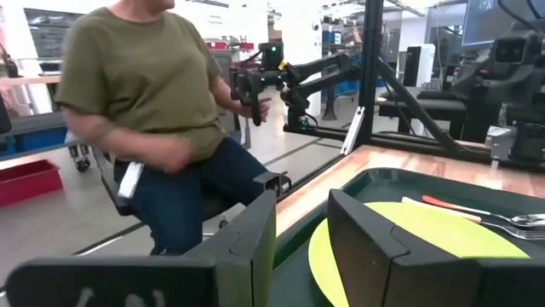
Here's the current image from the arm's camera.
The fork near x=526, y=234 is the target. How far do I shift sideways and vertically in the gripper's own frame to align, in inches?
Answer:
13.2 inches to the right and 7.1 inches down
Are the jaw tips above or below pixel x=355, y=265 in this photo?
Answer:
above
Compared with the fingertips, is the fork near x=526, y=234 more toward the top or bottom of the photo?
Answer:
bottom
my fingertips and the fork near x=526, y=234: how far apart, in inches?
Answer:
17.4 inches
